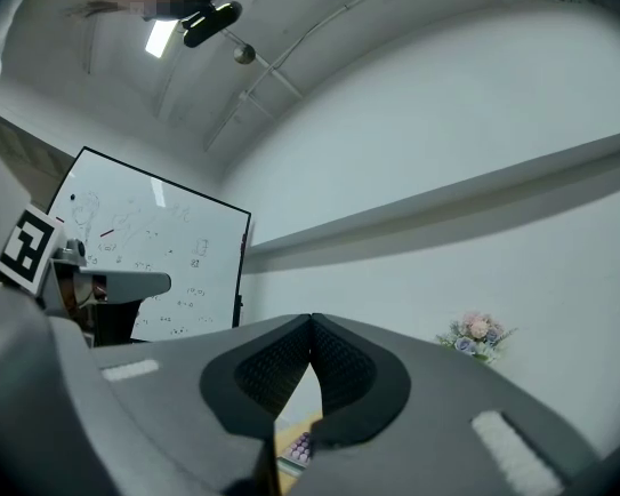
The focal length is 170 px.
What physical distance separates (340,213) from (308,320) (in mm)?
637

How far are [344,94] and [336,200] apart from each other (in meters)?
0.902

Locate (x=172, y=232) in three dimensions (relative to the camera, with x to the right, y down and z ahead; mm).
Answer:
(-742, -67, 790)

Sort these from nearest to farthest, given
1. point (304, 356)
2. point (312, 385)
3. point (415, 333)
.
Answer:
1. point (304, 356)
2. point (415, 333)
3. point (312, 385)

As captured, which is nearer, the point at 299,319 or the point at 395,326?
the point at 299,319

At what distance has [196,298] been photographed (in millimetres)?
826

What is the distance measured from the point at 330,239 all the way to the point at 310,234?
113 mm

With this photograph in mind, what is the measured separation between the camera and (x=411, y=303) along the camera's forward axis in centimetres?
57.8

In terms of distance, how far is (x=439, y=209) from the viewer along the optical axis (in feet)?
1.869

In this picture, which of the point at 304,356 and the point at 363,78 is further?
the point at 363,78

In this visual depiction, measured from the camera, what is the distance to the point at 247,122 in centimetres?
171.5

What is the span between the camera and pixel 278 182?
1.129 metres

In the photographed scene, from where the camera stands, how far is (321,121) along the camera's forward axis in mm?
999

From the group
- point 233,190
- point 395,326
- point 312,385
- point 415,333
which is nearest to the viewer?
point 415,333

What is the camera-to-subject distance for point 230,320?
925 mm

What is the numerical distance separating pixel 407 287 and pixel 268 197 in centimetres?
99.9

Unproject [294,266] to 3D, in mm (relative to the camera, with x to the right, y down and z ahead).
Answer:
(-96, 114, 1037)

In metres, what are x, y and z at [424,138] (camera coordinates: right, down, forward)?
(0.444, -0.411, 0.510)

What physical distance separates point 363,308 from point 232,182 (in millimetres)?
1981

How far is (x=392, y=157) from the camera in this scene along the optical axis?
1.944 ft

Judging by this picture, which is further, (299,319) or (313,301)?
(313,301)

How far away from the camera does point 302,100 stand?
135.8 cm

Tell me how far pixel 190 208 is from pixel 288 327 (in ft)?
3.515
